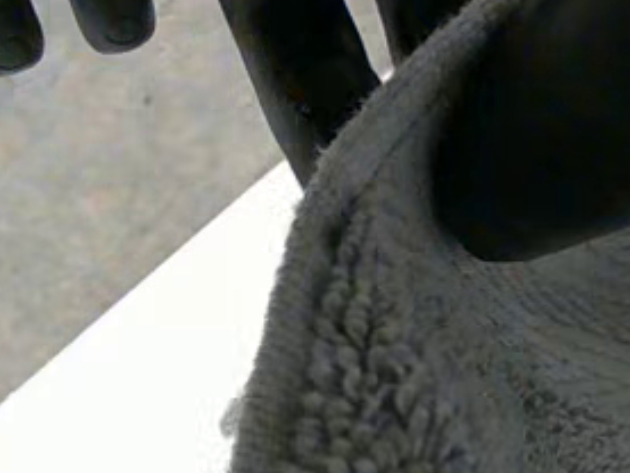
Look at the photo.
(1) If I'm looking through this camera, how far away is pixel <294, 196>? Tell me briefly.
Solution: The camera sees pixel <294, 196> at a depth of 62.4 cm.
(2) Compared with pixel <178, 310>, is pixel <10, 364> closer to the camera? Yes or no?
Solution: No
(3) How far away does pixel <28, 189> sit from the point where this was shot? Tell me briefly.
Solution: Seen from the camera, pixel <28, 189> lies at a depth of 67.1 cm.
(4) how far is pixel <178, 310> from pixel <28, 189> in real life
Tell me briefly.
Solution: Going straight from pixel <28, 189> to pixel <178, 310> covers 16.7 cm.
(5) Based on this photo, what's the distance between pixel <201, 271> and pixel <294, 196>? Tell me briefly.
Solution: Measured in 3D, the distance from pixel <201, 271> to pixel <294, 196> is 8.2 cm.
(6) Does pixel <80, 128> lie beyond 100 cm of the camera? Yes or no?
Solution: No
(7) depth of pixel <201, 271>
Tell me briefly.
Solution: From the lens, pixel <201, 271> is about 62.3 cm away.
